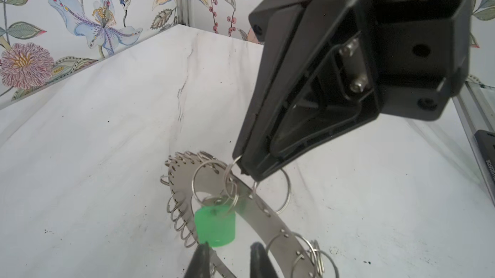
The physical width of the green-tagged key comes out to 0.8 inches.
